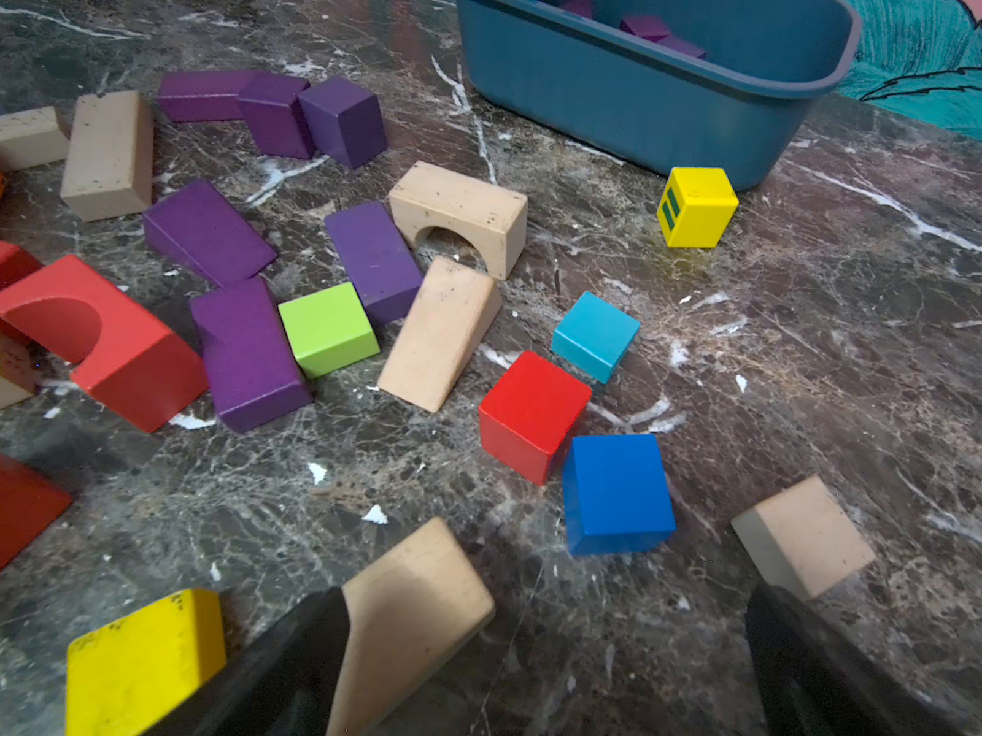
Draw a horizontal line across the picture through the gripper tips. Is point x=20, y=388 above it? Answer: Yes.
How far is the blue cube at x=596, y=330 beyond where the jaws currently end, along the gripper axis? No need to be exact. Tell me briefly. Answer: Looks like 4 inches.
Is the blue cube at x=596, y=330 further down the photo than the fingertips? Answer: No.
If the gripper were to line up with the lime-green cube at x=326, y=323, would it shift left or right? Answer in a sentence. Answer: Pretty sure it's left.
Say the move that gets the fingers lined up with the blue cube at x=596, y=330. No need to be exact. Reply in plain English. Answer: 1 inch right and 1 inch up to line up with the blue cube at x=596, y=330.
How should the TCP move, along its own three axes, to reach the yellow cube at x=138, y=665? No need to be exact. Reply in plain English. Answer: 4 inches left, 1 inch down and 0 inches forward, relative to the hand.
